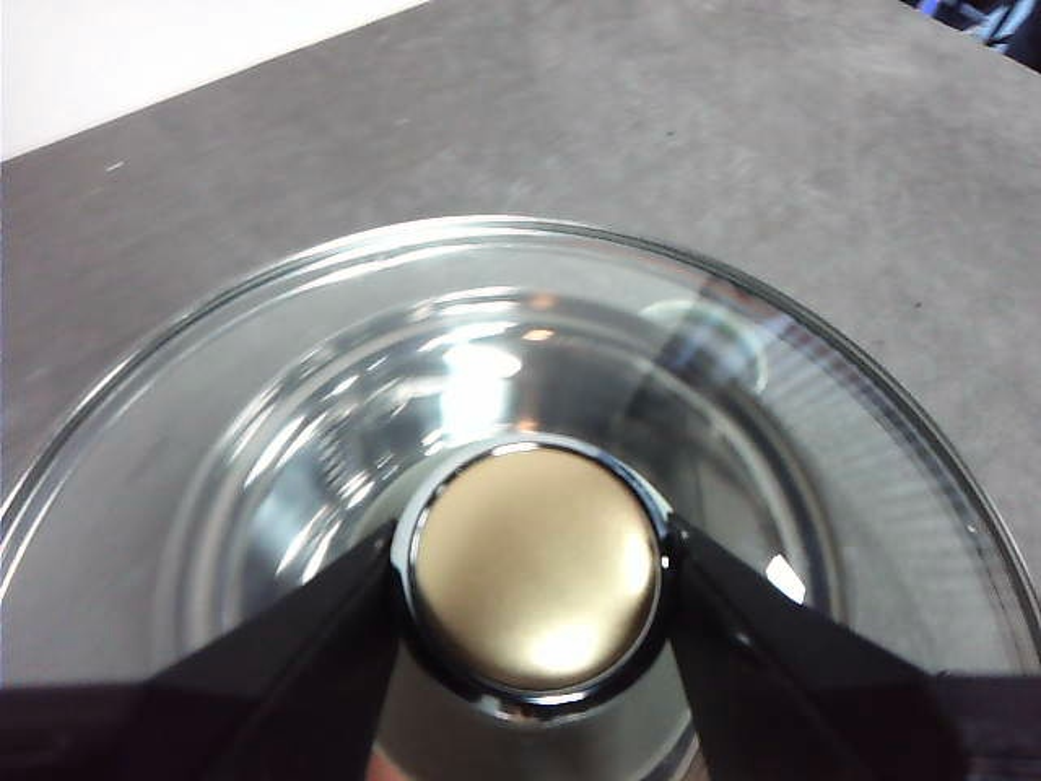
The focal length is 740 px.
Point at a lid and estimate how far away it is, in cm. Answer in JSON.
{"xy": [345, 389], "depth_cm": 21.4}
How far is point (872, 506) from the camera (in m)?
0.21
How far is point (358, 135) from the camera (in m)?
0.61
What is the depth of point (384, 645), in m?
0.11
